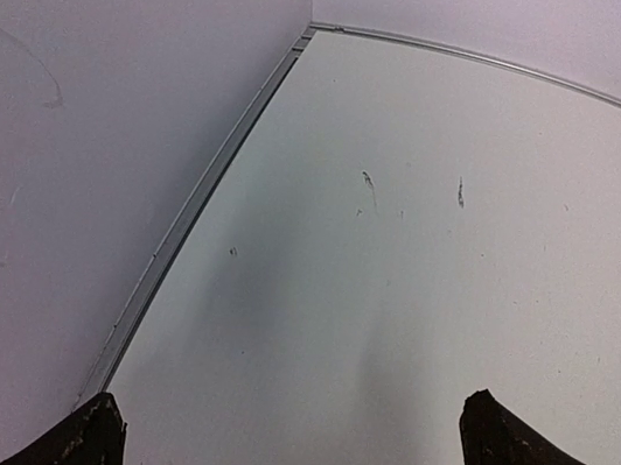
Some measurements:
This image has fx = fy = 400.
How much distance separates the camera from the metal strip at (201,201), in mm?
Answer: 250 mm.
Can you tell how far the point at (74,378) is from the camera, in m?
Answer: 0.172 m.
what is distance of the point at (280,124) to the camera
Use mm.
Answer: 290 mm.
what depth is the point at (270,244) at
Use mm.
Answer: 227 mm.
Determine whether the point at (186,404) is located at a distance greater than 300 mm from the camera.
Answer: No.
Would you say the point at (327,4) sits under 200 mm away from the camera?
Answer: No.
